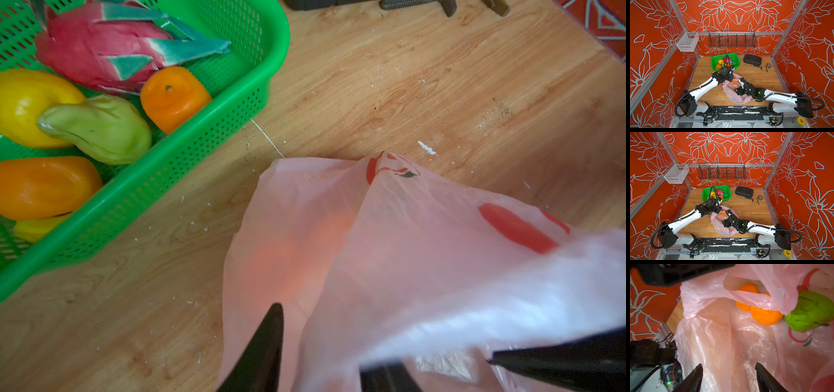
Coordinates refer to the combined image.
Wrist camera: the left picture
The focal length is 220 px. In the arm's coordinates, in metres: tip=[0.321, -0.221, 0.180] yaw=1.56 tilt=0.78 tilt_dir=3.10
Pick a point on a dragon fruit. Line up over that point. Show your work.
Dragon fruit: pixel (101, 54)
Spot straight below the gripper: (311, 284)
Error right in the picture ≈ -0.222 m
Error up in the picture ≈ 0.219 m
Picture right, in the arm's axes = (cos(yaw), sin(yaw)) = (cos(1.56), sin(1.56)) = (0.011, 1.000)
Picture up, in the arm's axes = (-sin(yaw), cos(yaw)) = (-1.000, 0.011)
Move = error right · picture right + error up · picture up = -0.222 · (0.011, 1.000) + 0.219 · (-1.000, 0.011) = (-0.221, -0.220) m
New position = tip + move = (0.321, -0.221) + (-0.221, -0.220) = (0.100, -0.441) m
Length of the move = √((-0.221)² + (-0.220)²) = 0.312 m
Lined up before moving (within 0.02 m)? 0.312 ≥ 0.02, so no
